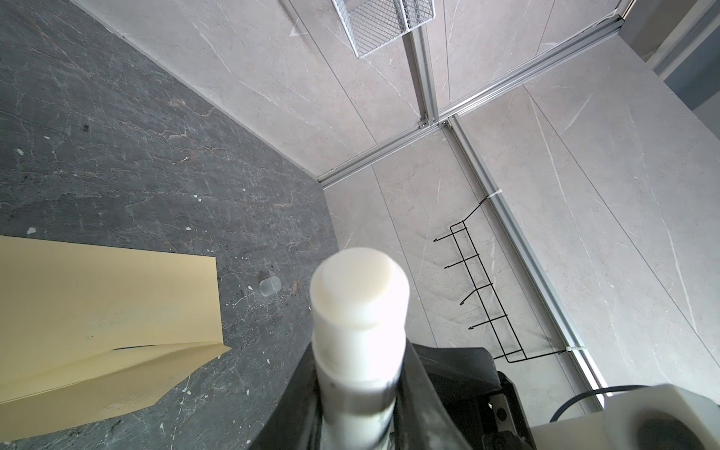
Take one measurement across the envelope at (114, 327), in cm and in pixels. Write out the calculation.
Physical span ≈ 14.3 cm
Edge pixels: (114, 248), (114, 416)
Span in the image = 416 − 248 = 168 px
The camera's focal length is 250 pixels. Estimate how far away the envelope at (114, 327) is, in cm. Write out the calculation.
Distance = focal length × physical span ÷ span in the image = 250 × 14.3 ÷ 168 = 21.3 cm
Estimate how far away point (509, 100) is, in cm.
75.6
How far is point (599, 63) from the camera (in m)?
0.69
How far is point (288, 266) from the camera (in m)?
0.52
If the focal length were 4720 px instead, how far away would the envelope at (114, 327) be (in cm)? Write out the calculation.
Distance = focal length × physical span ÷ span in the image = 4720 × 14.3 ÷ 168 = 401.8 cm
